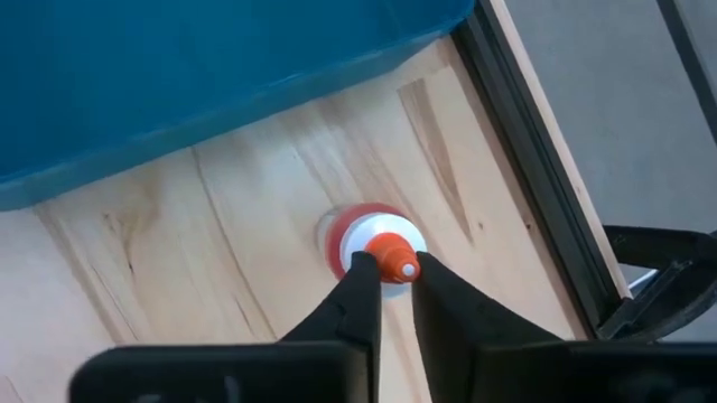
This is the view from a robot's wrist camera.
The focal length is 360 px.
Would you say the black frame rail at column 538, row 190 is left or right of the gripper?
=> Right, I think.
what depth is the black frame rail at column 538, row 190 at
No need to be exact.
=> 0.23 m.
